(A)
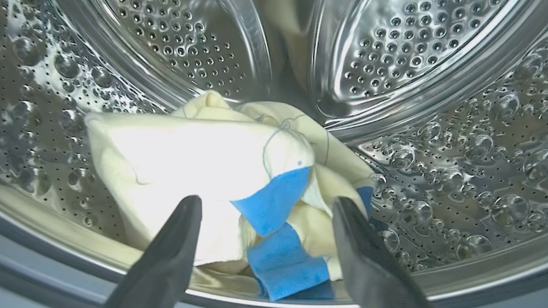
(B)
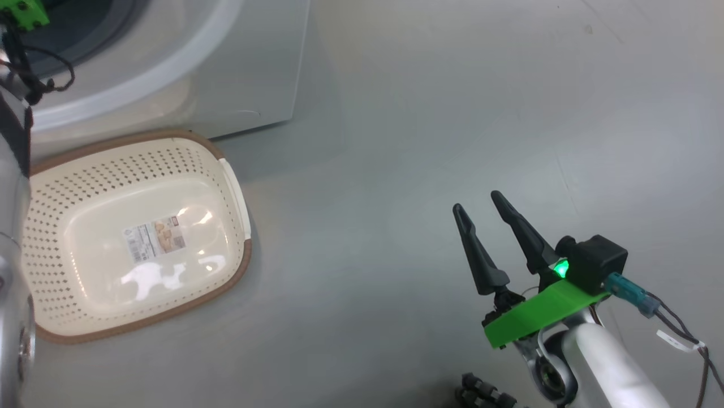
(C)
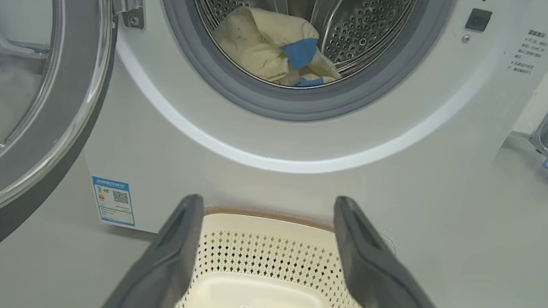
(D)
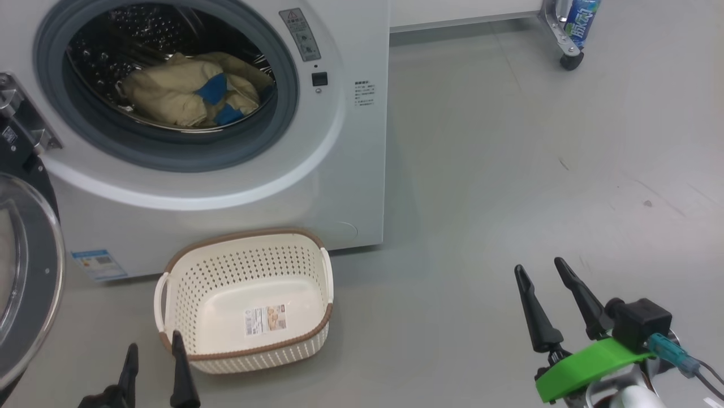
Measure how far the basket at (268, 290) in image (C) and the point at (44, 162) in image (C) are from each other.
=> 434 mm
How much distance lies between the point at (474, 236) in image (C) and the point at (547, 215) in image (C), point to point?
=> 290 mm
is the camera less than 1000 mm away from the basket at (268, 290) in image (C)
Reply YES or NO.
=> YES
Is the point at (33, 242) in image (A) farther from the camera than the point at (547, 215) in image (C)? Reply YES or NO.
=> NO
